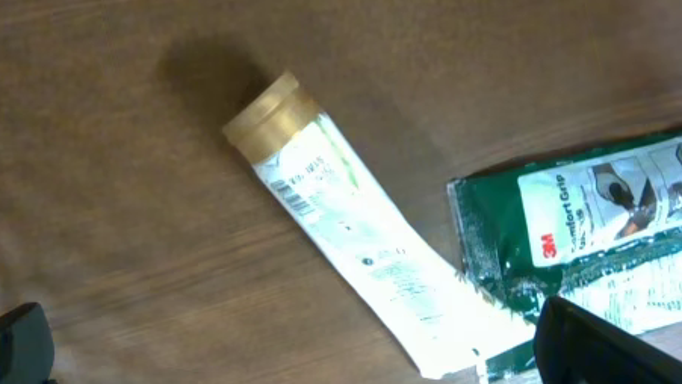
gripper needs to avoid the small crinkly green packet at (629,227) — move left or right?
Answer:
Left
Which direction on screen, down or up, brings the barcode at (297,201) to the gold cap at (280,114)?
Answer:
Up
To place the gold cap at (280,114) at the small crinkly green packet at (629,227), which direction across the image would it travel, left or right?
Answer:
Right
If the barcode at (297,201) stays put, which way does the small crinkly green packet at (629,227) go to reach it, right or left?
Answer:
Left
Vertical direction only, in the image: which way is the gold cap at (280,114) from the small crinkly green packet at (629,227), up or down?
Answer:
Up
